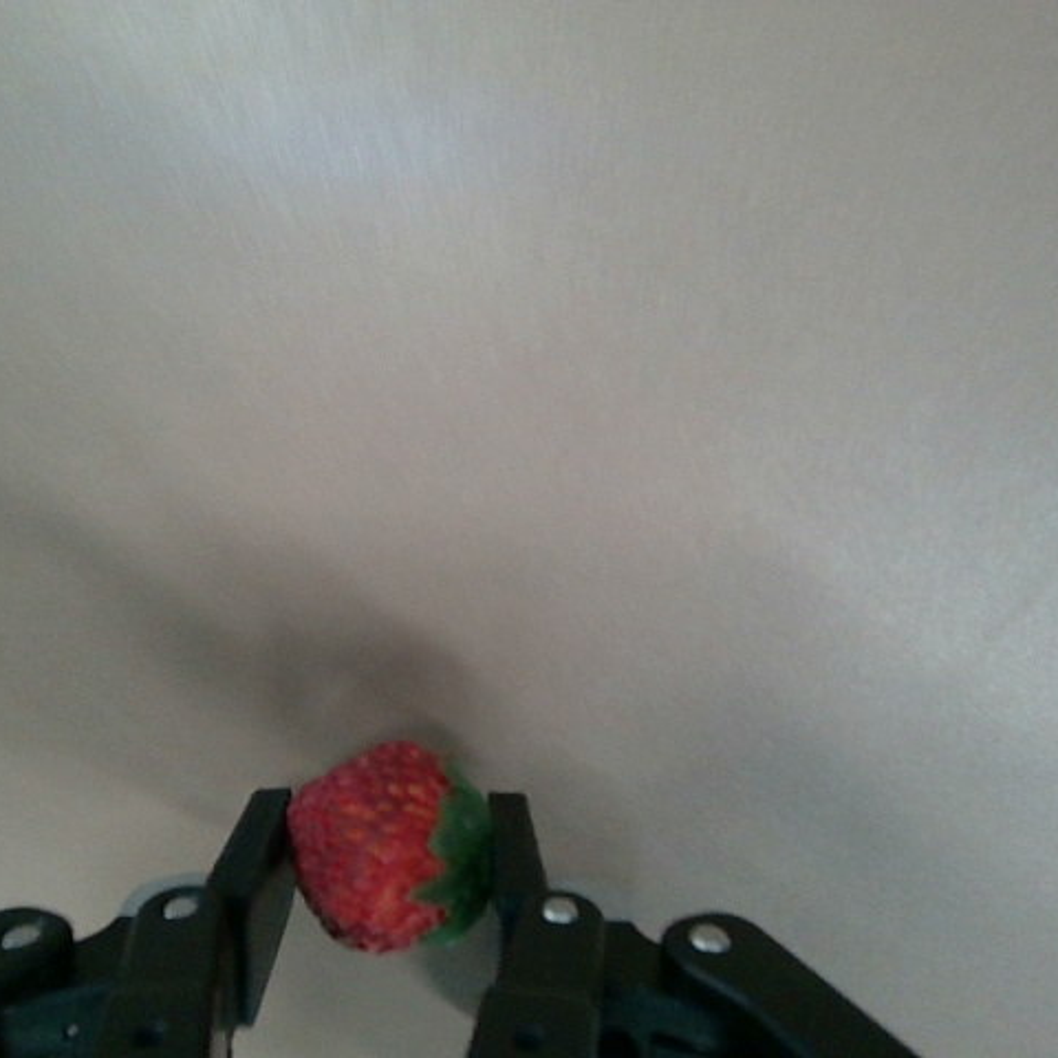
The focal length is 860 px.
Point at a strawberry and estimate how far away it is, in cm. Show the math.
Position in the image: (389, 832)
Opposite edges: (374, 747), (411, 944)
Size in pixels = √((411 - 374)² + (944 - 747)²) = 200 px
True size ≈ 3.0 cm
Distance from the camera = focal length × true size / size in pixels = 860 × 3.0 / 200 = 12.9 cm
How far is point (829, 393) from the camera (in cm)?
15.5
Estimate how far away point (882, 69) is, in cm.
14.5
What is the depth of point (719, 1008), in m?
0.098
